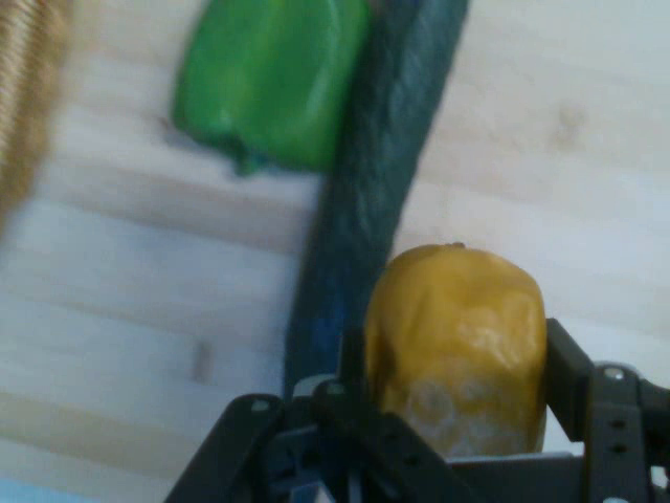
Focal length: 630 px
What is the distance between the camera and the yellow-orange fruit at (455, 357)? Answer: about 0.154 m
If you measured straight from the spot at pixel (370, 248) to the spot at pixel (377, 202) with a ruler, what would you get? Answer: about 0.019 m
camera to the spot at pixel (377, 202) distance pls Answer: about 0.254 m
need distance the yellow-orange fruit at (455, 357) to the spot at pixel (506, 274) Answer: about 0.030 m
